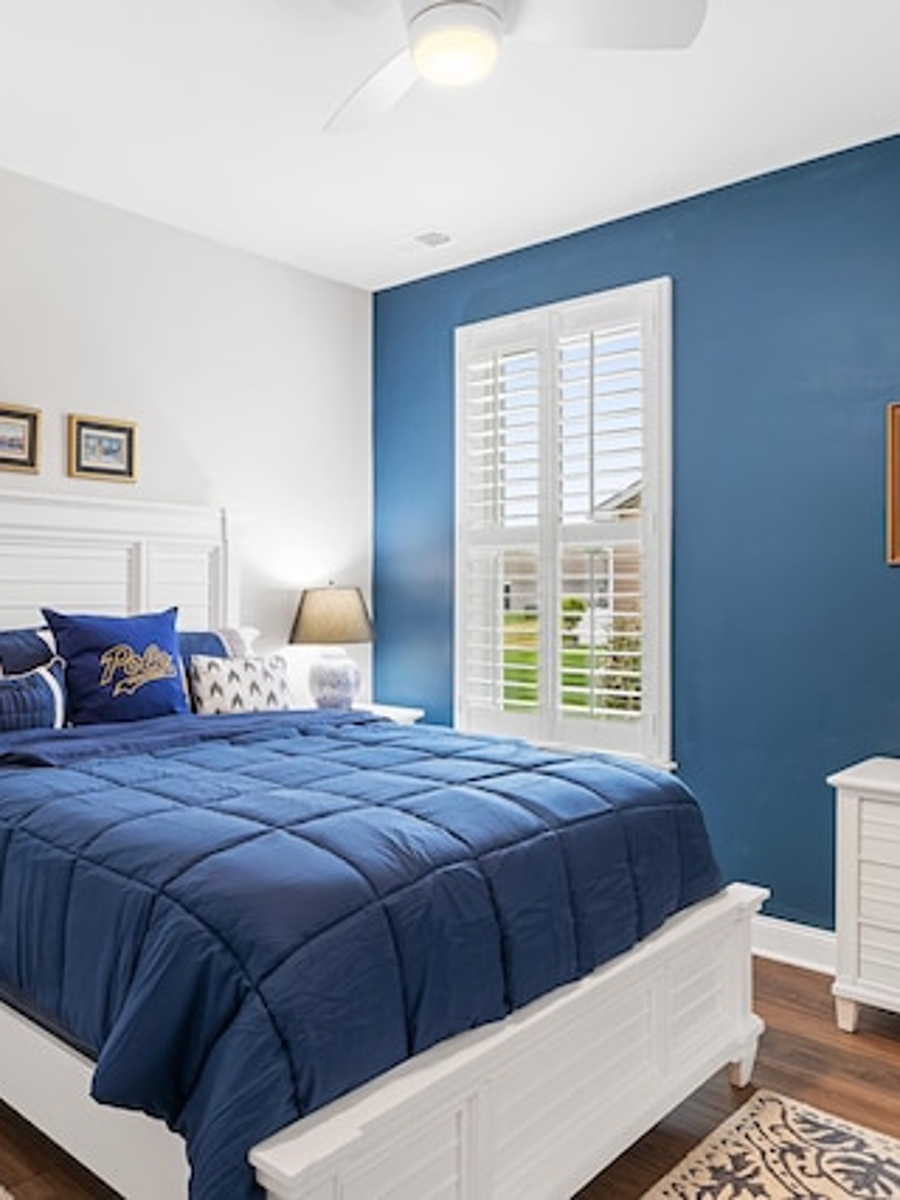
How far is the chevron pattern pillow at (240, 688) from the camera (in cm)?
353.3
